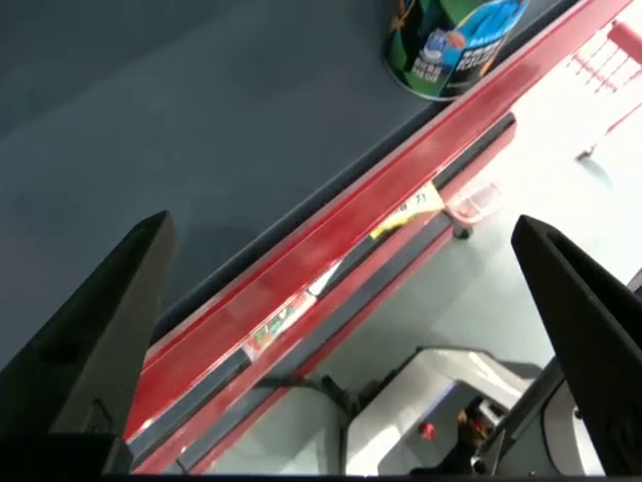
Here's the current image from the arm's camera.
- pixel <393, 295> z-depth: 118 centimeters.
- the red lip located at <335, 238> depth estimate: 25 centimeters.
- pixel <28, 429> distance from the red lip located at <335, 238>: 19 centimeters.
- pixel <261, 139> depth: 24 centimeters.
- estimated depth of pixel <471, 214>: 117 centimeters.
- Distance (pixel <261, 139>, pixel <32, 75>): 14 centimeters.
